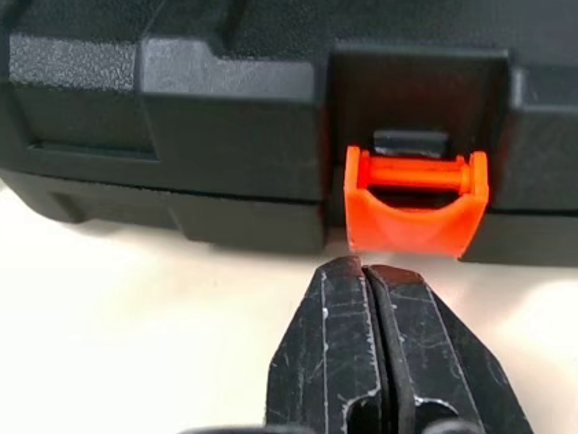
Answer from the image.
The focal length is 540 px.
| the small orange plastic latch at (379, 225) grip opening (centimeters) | 2.7 |
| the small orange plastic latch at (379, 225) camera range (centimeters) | 11.0 |
